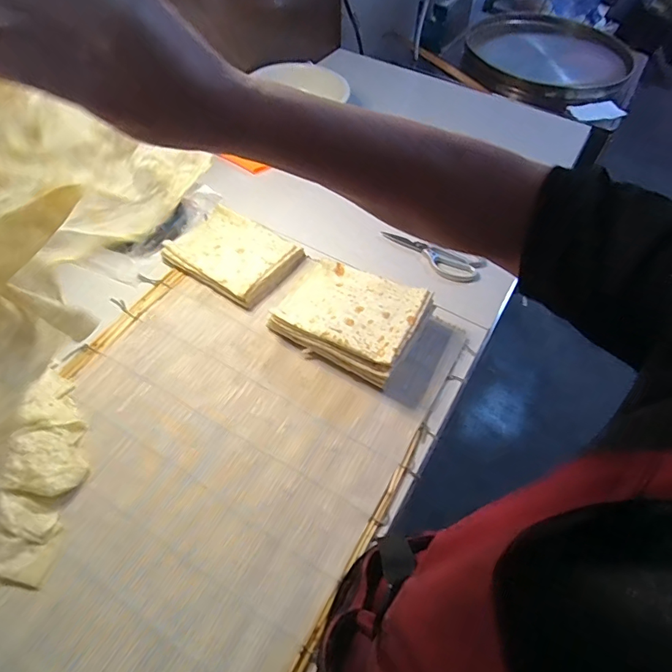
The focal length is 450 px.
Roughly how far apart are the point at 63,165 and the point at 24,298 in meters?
0.096

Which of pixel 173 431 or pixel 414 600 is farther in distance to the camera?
pixel 173 431

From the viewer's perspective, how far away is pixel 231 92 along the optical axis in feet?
0.796

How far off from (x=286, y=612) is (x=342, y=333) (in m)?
0.369

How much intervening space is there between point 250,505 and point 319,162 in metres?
0.483

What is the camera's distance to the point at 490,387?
5.835 feet

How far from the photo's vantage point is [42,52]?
0.681 ft

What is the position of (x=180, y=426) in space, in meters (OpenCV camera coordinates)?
(-0.228, 0.132, 0.674)

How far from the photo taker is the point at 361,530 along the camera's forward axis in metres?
0.592

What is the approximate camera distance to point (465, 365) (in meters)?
0.757

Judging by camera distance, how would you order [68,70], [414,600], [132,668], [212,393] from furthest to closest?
[212,393], [132,668], [414,600], [68,70]

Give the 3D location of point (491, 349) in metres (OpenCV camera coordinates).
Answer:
(0.620, 0.053, 1.768)

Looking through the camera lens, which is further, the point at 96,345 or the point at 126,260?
the point at 126,260

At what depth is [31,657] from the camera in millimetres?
526

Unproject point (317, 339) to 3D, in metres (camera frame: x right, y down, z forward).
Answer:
(-0.029, 0.006, 0.713)

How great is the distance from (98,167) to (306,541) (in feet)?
1.615

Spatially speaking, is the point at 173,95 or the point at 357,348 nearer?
the point at 173,95

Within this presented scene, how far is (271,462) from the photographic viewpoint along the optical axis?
647 millimetres

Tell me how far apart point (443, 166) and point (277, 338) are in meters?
0.520

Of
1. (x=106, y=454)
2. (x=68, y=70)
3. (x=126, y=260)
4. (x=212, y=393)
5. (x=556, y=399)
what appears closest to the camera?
(x=68, y=70)

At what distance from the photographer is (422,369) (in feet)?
2.475

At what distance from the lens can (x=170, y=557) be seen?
1.896ft

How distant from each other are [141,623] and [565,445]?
153.5cm
